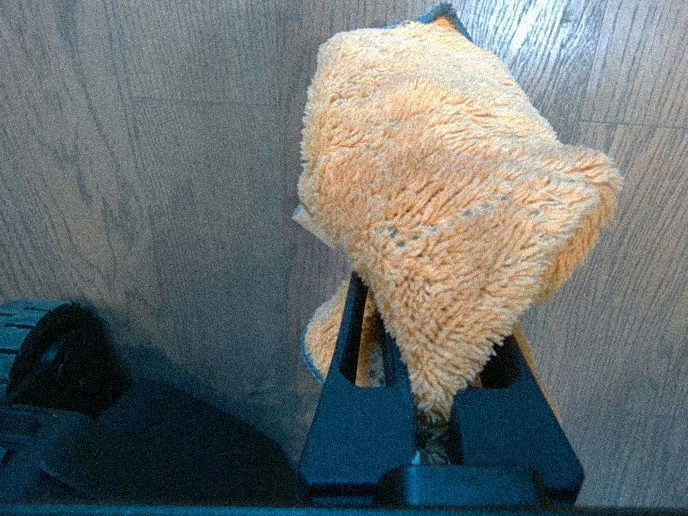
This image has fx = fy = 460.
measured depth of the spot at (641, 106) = 14.2 inches
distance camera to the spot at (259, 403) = 20.5 inches
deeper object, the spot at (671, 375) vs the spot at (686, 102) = the spot at (671, 375)
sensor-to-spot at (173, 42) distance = 15.1 inches
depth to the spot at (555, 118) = 14.6 inches
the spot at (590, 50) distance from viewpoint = 13.7 inches
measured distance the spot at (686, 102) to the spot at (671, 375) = 10.8 inches
